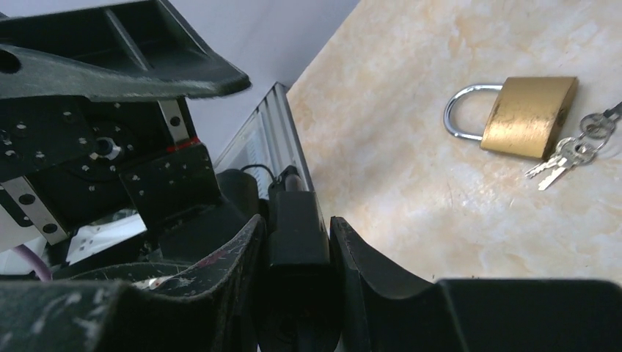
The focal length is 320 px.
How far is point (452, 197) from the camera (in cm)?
29.9
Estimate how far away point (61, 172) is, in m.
0.155
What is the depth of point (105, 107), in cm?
15.4
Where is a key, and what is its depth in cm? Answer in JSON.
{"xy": [577, 152], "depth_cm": 23.2}
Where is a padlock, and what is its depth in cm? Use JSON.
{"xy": [527, 116], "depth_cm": 24.9}
